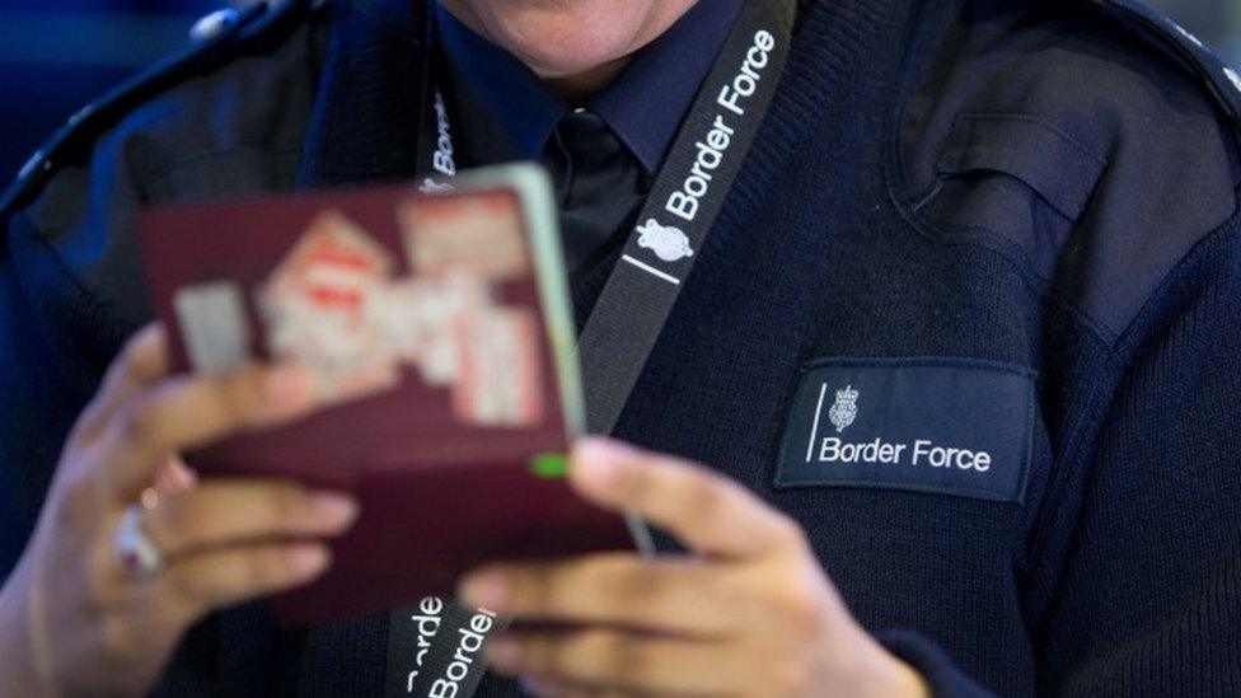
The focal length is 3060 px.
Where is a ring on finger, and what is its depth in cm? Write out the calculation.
Location: (137, 539)
Endpoints: (139, 574), (143, 492)
Size in pixels = √((143 − 139)² + (574 − 492)²) = 82 px
True size ≈ 2.3 cm
Depth = focal length × true size ÷ size in pixels = 3060 × 2.3 ÷ 82 = 85.8 cm
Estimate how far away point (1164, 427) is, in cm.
105.1
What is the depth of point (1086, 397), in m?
1.063
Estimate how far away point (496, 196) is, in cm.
79.3
